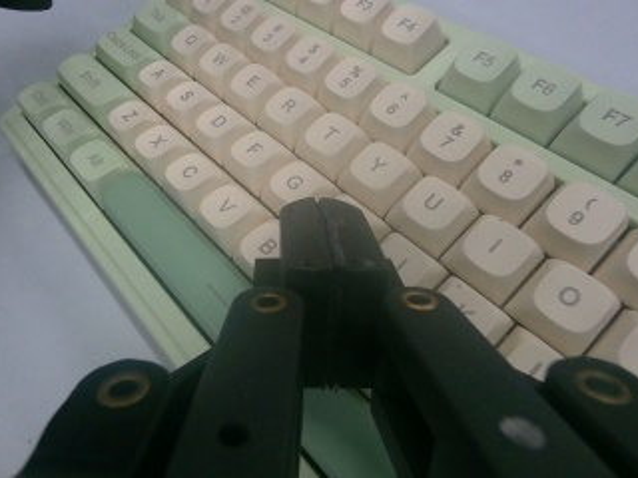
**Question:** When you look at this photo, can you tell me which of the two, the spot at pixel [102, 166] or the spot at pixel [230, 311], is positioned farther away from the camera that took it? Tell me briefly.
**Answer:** The spot at pixel [102, 166] is the farther one.

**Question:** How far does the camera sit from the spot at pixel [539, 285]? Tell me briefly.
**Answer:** I'd say 10.1 cm.

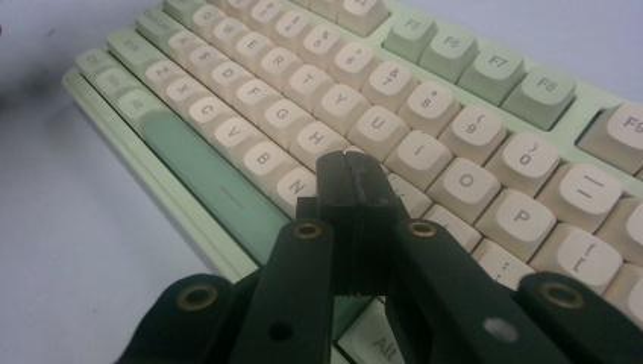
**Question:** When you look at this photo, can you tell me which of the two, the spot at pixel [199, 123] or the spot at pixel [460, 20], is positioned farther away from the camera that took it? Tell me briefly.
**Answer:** The spot at pixel [460, 20] is the farther one.

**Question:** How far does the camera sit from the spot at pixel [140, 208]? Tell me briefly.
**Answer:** I'd say 15.3 cm.

